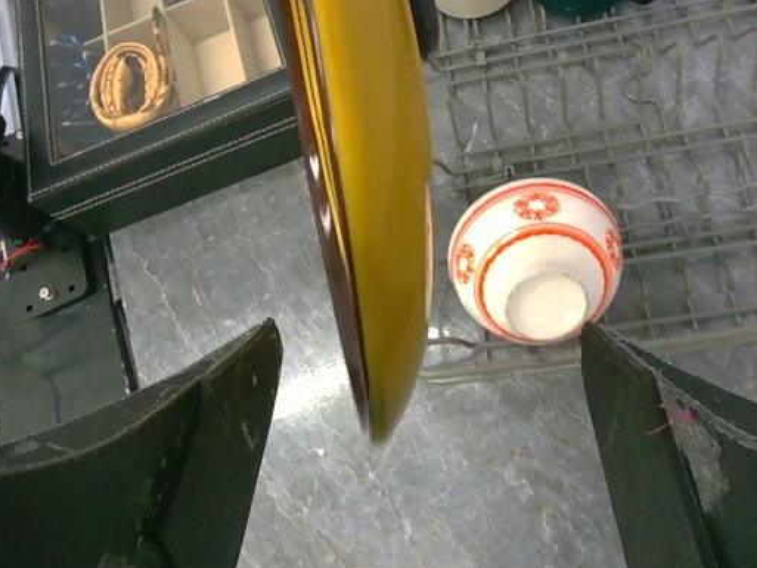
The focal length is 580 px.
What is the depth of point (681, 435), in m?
0.089
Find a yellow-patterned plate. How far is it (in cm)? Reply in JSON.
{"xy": [359, 87], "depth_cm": 7.0}
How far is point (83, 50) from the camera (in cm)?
49.0
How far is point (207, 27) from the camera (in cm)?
53.5
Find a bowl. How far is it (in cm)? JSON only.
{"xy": [536, 250], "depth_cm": 33.0}
